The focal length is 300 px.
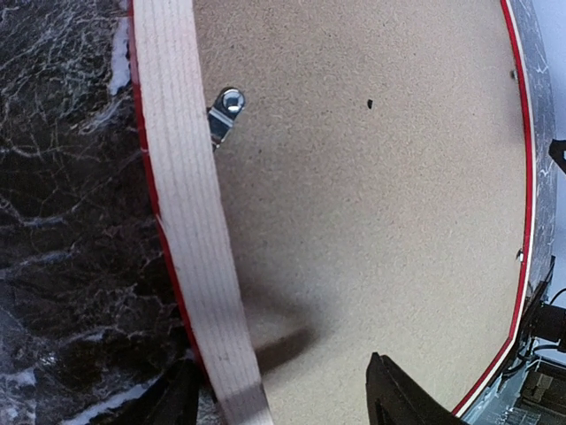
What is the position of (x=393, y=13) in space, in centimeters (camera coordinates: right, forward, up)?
(5.6, 11.5, 9.5)

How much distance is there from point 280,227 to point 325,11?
0.084 meters

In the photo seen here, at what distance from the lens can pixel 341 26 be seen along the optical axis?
0.102m

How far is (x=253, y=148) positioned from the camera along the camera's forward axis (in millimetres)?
92

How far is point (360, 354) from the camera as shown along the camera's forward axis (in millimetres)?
131

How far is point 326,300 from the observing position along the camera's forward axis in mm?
115

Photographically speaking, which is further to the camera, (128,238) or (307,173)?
(307,173)

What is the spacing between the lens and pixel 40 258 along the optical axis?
0.069 m

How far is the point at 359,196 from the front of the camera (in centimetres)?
11.6

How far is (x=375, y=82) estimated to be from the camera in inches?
4.45

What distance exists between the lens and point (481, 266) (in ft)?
0.615

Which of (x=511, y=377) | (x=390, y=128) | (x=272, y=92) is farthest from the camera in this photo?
(x=511, y=377)

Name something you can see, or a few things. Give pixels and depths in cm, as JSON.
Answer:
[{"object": "metal turn clip", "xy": [225, 113], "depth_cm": 8.7}]

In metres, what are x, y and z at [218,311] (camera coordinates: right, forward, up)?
(-0.016, 0.084, -0.028)

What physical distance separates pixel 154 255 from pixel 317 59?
0.282 ft

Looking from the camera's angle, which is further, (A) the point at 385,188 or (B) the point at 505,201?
(B) the point at 505,201

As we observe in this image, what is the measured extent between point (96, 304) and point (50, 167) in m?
0.042

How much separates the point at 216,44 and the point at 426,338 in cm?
18.8
